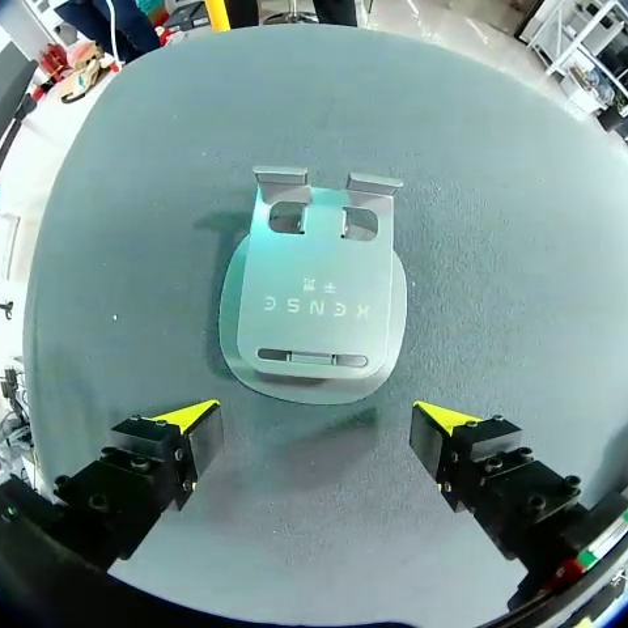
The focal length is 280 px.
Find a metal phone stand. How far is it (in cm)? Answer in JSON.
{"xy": [313, 309], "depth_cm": 10.4}
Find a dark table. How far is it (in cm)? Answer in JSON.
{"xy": [525, 262], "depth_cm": 12.9}
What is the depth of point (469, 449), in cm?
6.3
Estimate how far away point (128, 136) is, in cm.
12.8
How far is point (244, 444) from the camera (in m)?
0.117
